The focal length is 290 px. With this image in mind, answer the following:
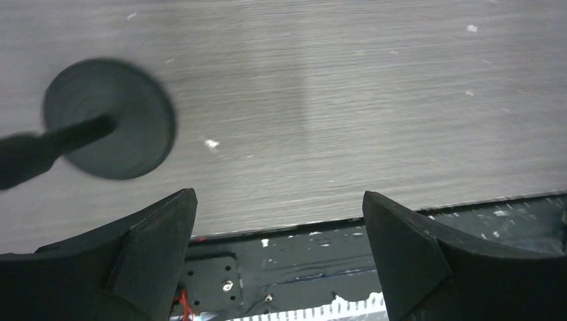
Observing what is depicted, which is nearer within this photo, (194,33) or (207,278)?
(194,33)

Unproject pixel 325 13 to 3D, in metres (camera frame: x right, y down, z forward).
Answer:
(0.038, -0.133, 0.260)

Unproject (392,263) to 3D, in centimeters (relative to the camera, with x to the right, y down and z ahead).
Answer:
(4.1, 3.9, 10.8)

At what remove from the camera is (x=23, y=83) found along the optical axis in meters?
0.247

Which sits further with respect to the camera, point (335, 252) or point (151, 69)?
point (335, 252)

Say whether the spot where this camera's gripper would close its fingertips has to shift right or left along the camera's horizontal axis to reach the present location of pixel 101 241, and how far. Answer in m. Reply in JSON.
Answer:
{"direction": "left", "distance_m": 0.046}

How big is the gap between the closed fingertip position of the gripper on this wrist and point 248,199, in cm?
15.9

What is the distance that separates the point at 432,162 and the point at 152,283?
30.4 cm

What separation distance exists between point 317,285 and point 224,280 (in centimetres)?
10.8

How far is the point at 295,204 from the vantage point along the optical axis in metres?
0.311

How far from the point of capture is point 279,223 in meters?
0.316

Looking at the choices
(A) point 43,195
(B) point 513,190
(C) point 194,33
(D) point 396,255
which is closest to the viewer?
(D) point 396,255

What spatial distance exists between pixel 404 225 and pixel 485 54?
0.282m

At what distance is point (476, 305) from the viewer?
6.4 cm

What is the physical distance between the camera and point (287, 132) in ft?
0.942

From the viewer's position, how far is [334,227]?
0.325 metres

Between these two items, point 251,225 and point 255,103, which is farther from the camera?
point 251,225

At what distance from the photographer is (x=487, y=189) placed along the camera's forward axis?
33.5cm

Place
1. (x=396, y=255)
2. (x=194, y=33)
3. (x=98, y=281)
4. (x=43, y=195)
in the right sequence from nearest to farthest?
(x=98, y=281) < (x=396, y=255) < (x=194, y=33) < (x=43, y=195)

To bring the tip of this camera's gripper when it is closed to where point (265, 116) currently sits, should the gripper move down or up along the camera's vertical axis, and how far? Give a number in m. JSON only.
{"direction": "up", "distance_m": 0.062}

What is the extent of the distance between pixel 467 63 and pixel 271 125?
0.207 metres

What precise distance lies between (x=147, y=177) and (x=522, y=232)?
446 millimetres

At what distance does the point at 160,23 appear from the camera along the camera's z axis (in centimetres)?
24.6

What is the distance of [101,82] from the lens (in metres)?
0.251

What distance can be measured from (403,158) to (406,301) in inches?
9.31

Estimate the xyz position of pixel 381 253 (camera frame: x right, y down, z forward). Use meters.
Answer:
(0.041, 0.039, 0.120)

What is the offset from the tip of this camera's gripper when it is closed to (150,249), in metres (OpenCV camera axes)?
(-0.042, 0.012, -0.051)
